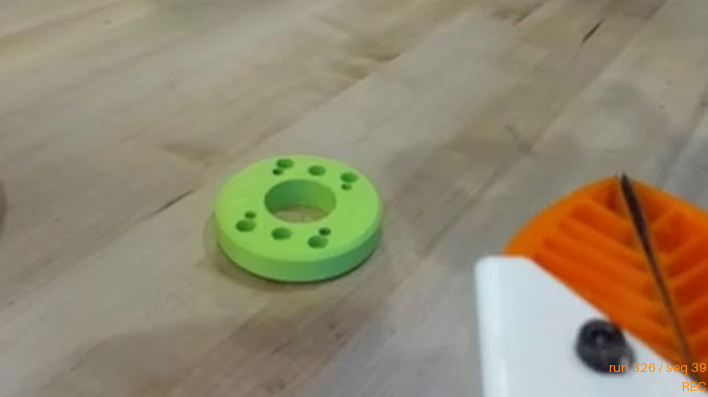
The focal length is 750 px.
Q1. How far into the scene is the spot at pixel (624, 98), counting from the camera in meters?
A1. 0.563 meters

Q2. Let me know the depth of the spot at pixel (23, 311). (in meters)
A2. 0.373 meters

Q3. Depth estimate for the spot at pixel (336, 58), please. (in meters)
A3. 0.583 meters

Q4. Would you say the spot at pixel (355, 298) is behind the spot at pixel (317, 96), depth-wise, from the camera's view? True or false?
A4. false

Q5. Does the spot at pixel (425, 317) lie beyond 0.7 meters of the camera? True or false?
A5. false

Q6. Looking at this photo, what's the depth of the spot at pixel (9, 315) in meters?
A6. 0.371 meters

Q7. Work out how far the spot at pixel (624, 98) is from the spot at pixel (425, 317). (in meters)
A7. 0.287 meters

